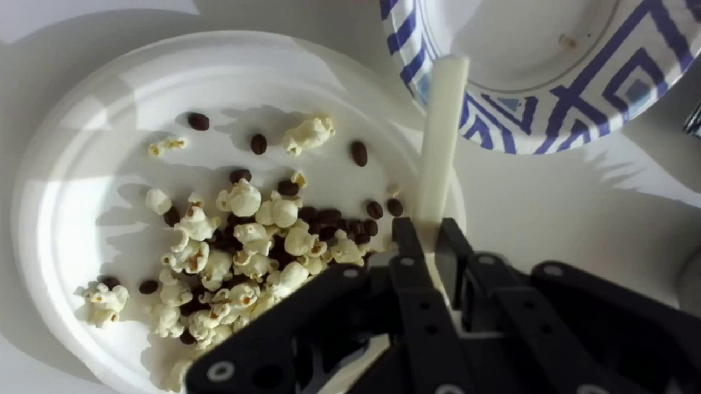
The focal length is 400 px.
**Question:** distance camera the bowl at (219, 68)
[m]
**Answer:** 0.167 m

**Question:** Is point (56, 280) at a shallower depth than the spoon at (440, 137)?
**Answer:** no

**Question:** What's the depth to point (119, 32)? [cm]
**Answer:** 17.8 cm

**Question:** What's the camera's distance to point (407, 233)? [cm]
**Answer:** 15.3 cm

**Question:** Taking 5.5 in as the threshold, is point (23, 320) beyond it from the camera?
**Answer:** yes

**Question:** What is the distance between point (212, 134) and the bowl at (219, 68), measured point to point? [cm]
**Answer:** 3.9 cm

